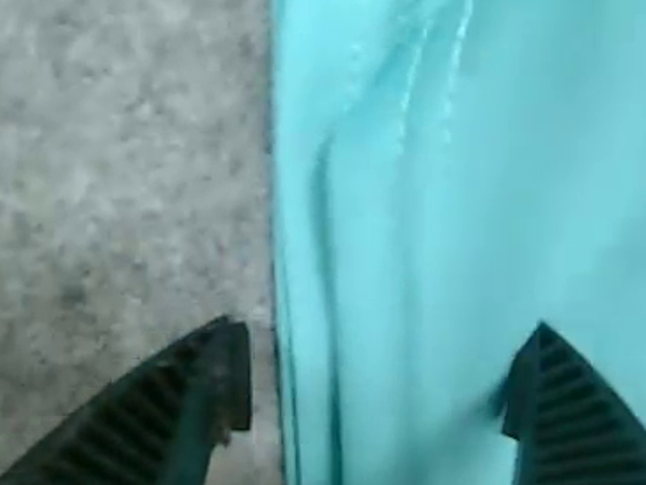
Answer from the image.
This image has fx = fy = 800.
**Question:** the depth at the point at (x=48, y=59)? Roughly is fine. Spell it out.
**Answer:** Four inches.

**Question:** distance camera the point at (x=515, y=284)
Roughly is fine. Spell it out.
**Answer:** Five inches.

**Question:** What depth does the camera see the point at (x=436, y=82) at? Roughly is fine. Spell it out.
**Answer:** Four inches.

**Question:** Compute the depth of the point at (x=211, y=346) in camera coordinates. Roughly is fine. Spell it out.
**Answer:** Five inches.

**Question:** Next, the distance between the point at (x=287, y=96) and the point at (x=515, y=284). Roughly is fine. Spell it out.
**Answer:** Two inches.

**Question:** Work out how far the point at (x=556, y=454) is from the camera's viewpoint. Roughly is fine. Spell it out.
**Answer:** Four inches.

